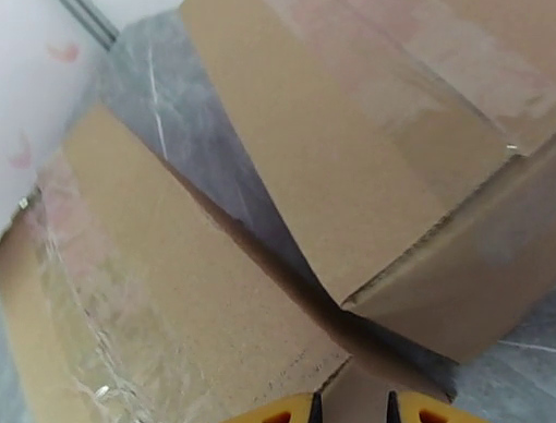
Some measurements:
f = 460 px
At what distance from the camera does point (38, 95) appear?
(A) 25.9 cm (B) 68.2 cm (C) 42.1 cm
(B) 68.2 cm

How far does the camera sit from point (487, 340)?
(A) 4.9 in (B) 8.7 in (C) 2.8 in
(B) 8.7 in

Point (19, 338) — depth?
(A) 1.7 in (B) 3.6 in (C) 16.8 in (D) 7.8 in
(D) 7.8 in

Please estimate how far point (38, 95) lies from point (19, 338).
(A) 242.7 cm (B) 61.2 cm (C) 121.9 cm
(B) 61.2 cm

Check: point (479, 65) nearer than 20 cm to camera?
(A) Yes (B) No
(A) Yes

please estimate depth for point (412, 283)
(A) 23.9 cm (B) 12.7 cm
(B) 12.7 cm

